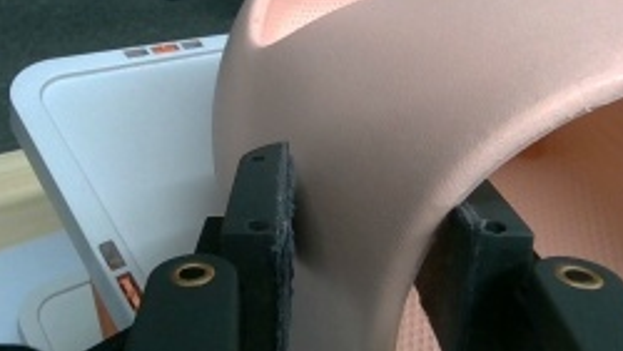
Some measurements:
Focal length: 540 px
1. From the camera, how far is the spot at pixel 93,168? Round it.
That's 7 inches.
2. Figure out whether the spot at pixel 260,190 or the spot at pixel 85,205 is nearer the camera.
Going with the spot at pixel 260,190.
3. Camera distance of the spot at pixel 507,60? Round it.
3 inches from the camera.
